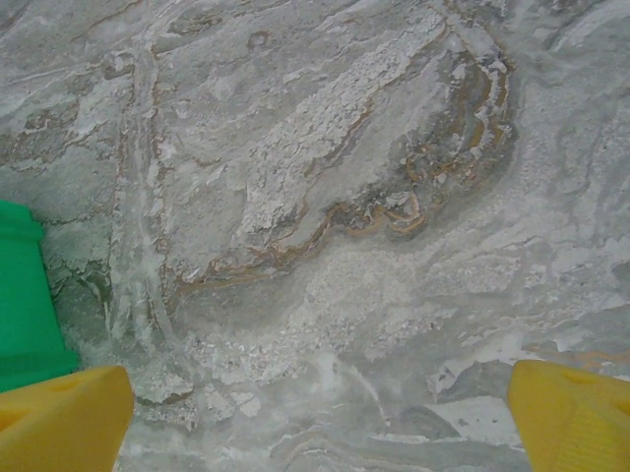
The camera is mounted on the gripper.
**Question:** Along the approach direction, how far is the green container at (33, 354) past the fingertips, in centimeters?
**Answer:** Roughly 8.7 centimeters.

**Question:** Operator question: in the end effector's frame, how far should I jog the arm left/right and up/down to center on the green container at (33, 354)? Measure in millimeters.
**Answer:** 151 millimeters to the left, 71 millimeters down.

